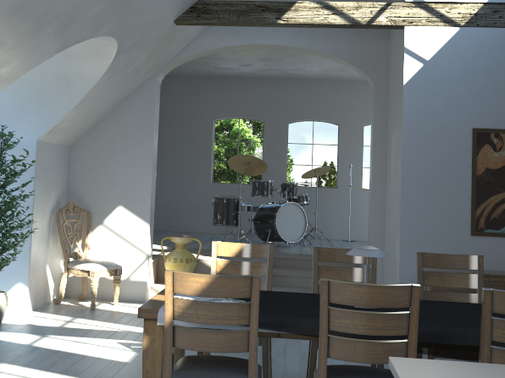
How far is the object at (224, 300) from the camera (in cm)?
430.1
